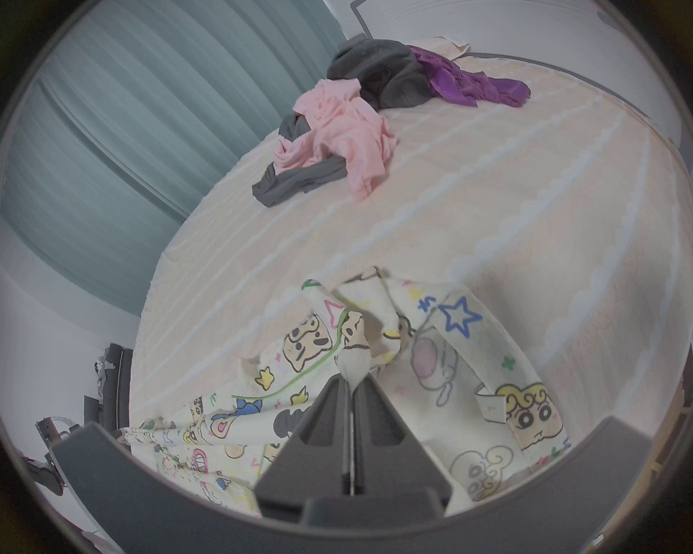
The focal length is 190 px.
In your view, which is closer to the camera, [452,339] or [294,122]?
[452,339]

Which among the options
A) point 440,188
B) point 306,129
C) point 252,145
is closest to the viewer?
point 440,188

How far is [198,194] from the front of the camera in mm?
1103

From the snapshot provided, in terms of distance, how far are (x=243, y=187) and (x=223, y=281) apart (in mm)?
376

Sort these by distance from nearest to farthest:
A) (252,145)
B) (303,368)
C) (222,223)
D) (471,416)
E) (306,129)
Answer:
(471,416), (303,368), (306,129), (222,223), (252,145)

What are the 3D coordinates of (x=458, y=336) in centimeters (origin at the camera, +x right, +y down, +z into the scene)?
(7.3, 3.8, 10.7)

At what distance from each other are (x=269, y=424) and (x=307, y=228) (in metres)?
0.207

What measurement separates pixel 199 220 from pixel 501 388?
3.186ft

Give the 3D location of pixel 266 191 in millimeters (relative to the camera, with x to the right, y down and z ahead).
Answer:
(-141, -155, 300)

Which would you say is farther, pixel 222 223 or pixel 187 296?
pixel 222 223

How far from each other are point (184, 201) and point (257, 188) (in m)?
1.336

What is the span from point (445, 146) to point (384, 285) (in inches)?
7.83

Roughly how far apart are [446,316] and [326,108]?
11.99 inches

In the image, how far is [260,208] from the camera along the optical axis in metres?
0.337

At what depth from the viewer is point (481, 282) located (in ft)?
0.370

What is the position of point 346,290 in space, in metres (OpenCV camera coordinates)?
(0.001, 0.009, 0.135)

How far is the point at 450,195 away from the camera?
153 millimetres

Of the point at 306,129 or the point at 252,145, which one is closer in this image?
the point at 306,129

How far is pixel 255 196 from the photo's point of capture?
0.325 meters

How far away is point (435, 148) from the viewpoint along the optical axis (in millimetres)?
191

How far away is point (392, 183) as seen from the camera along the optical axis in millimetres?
195

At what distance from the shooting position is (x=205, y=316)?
0.264m

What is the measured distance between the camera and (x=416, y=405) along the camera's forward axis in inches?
3.96
